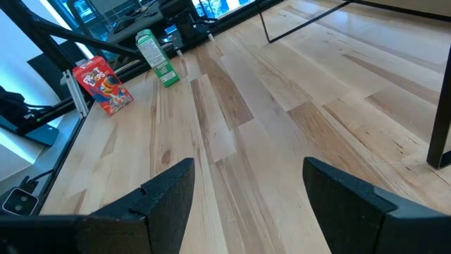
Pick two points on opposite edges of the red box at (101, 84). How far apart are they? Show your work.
Physical size ~ 7.1 cm
Opposite edges: (90, 93), (115, 75)
Size in the image = sqrt((115 - 90)**2 + (93 - 75)**2) = 31 px
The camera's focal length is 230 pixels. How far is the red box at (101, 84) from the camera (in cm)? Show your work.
Depth = focal length * physical size / size in the image = 230 * 7.1 / 31 = 52.7 cm
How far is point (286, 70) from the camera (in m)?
0.415
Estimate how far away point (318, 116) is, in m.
0.305
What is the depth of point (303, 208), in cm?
22.6
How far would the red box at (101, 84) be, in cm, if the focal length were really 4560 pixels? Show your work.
Depth = focal length * physical size / size in the image = 4560 * 7.1 / 31 = 1044.4 cm
